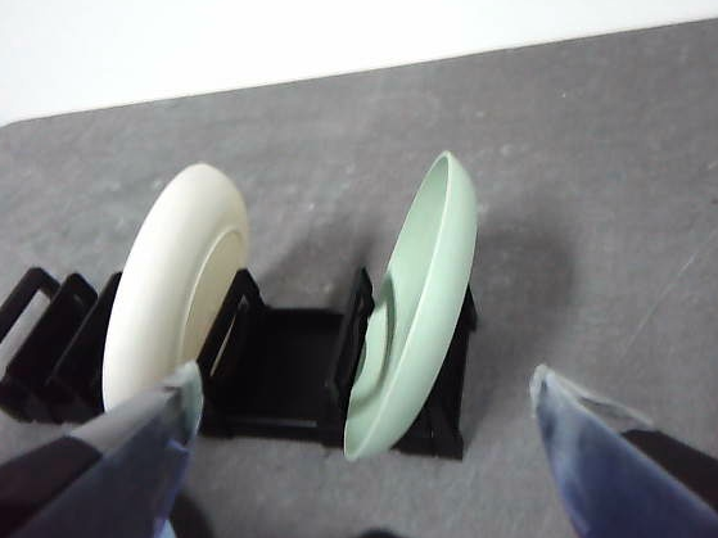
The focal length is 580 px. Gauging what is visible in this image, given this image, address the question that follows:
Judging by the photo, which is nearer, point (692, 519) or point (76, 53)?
point (692, 519)

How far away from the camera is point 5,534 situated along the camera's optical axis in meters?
0.07

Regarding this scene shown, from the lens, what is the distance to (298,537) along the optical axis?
385 millimetres

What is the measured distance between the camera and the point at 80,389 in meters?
0.47

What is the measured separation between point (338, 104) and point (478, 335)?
0.40 metres

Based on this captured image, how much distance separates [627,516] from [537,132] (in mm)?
539

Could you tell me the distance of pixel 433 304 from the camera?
26.9 cm

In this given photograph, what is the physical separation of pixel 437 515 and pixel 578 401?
28.9 cm

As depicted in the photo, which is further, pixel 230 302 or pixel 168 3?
pixel 168 3

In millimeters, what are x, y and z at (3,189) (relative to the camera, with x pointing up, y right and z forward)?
(112, -498, 826)

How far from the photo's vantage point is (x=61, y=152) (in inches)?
33.59

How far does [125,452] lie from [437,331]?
0.633 feet

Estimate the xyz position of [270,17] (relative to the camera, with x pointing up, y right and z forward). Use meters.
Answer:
(0.322, -0.113, 0.746)

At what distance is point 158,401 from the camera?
109 mm

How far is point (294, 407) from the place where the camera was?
1.473 feet

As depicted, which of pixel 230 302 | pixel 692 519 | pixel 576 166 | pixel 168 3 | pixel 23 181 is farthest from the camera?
pixel 23 181

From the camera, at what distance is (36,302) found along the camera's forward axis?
0.61 m
